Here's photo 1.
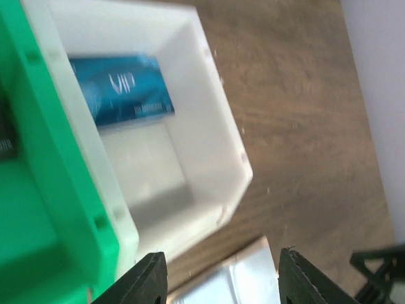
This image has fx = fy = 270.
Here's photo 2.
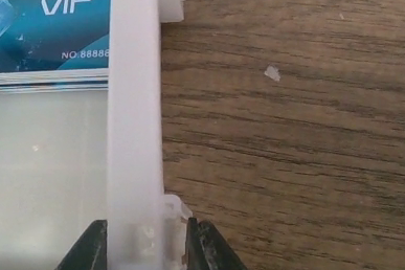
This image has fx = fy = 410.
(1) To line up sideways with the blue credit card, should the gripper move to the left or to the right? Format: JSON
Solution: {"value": "left"}
